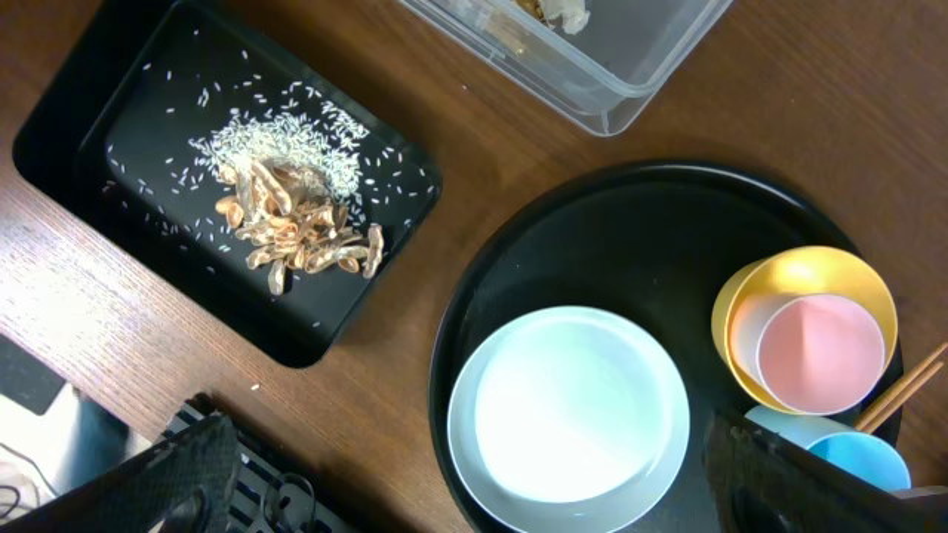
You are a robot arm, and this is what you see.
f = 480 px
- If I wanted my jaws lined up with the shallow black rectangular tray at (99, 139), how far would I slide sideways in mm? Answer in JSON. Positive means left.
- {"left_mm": 301}
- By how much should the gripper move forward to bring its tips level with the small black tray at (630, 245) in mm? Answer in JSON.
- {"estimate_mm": 281}
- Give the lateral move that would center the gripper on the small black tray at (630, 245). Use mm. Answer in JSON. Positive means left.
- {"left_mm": -122}
